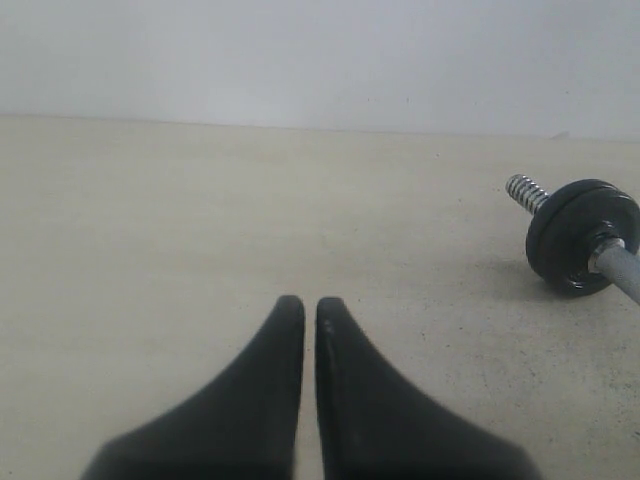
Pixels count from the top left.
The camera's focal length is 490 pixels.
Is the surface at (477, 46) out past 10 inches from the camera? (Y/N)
Y
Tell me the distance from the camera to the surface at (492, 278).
16.7 inches
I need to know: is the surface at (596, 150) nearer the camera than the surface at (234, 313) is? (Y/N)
N
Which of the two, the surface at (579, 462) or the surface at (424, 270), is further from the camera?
the surface at (424, 270)
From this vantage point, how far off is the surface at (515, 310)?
15.4 inches
